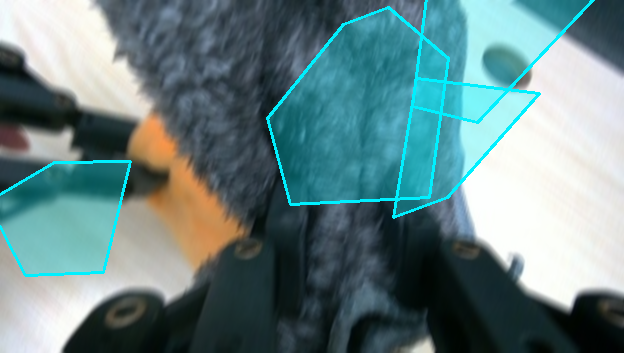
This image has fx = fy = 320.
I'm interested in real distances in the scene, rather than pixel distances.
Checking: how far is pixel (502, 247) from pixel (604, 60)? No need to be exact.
About 25 centimetres
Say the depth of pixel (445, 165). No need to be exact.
About 11 centimetres
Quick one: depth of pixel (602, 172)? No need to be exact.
About 28 centimetres
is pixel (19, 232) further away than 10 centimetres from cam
Yes
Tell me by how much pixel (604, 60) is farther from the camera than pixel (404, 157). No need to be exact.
About 23 centimetres
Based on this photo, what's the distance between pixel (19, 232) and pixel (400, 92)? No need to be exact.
About 23 centimetres
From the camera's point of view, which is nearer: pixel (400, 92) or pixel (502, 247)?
Pixel (400, 92)
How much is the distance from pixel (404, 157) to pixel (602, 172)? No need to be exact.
About 29 centimetres
